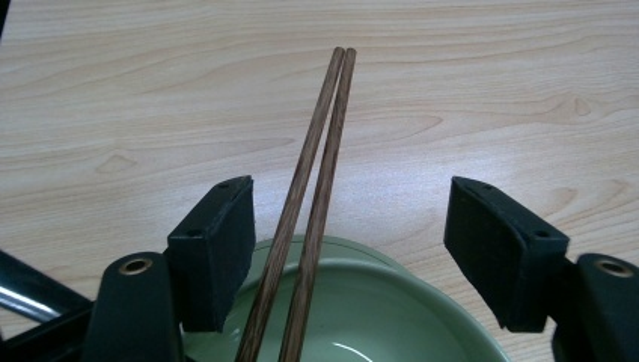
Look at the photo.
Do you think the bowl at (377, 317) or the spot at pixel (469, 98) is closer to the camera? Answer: The bowl at (377, 317).
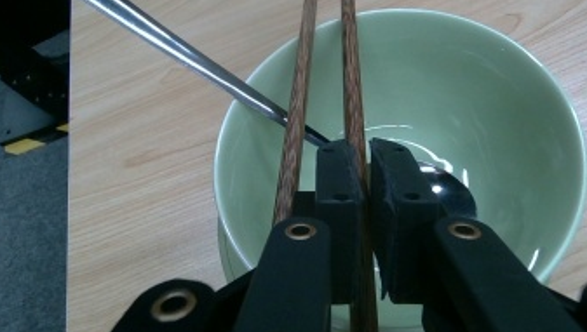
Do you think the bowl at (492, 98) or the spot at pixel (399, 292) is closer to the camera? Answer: The spot at pixel (399, 292).
